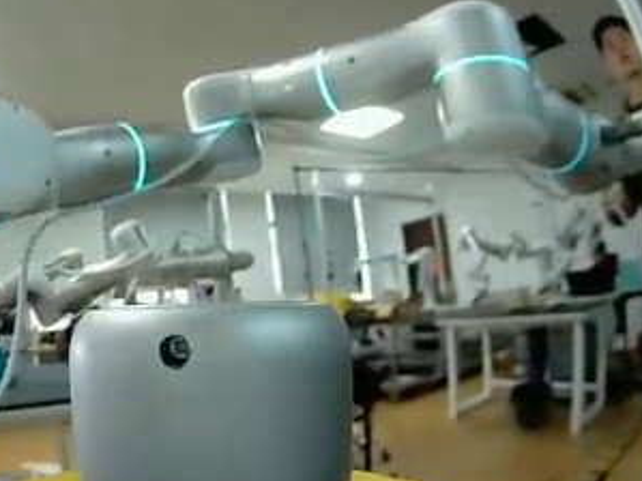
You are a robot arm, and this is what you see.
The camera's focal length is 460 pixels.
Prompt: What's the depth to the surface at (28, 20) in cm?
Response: 193

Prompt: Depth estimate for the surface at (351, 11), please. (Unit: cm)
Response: 254

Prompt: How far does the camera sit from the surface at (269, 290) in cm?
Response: 494

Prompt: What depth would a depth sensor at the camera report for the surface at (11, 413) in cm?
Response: 104

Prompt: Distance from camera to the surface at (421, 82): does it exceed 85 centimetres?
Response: no

